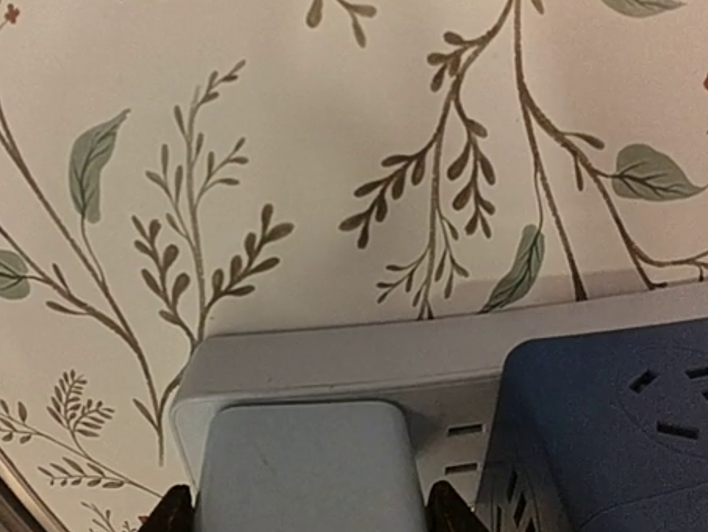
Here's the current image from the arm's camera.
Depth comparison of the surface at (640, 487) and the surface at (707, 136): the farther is the surface at (707, 136).
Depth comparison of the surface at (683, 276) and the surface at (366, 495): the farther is the surface at (683, 276).
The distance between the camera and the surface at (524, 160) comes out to 116 millimeters.
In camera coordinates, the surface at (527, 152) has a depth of 115 millimeters.
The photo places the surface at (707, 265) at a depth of 133 millimeters.
